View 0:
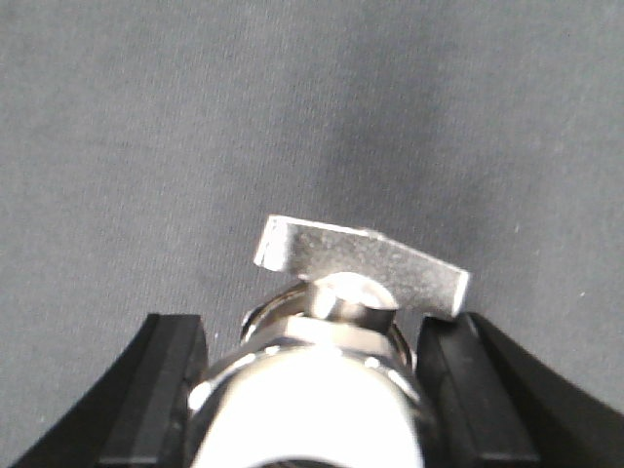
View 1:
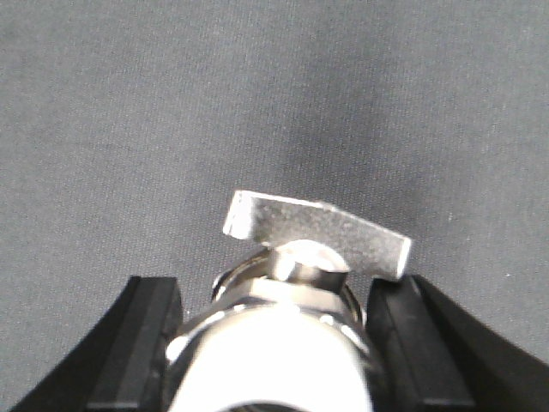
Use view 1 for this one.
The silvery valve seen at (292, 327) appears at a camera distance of 82mm.
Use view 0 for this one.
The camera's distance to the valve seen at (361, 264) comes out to 100mm.
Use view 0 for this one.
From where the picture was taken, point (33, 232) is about 295mm away.
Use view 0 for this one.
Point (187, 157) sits 293mm from the camera.
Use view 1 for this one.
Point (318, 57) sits 297mm from the camera.
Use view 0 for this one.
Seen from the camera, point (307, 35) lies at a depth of 297mm.
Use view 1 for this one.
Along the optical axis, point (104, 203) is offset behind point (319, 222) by 194mm.
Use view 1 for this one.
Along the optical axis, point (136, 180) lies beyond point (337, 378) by 220mm.
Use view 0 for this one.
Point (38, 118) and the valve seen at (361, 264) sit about 280mm from each other.
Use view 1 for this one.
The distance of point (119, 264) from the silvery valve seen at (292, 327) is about 233mm.
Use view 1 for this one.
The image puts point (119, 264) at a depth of 287mm.
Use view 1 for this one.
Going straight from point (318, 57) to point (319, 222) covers 224mm.
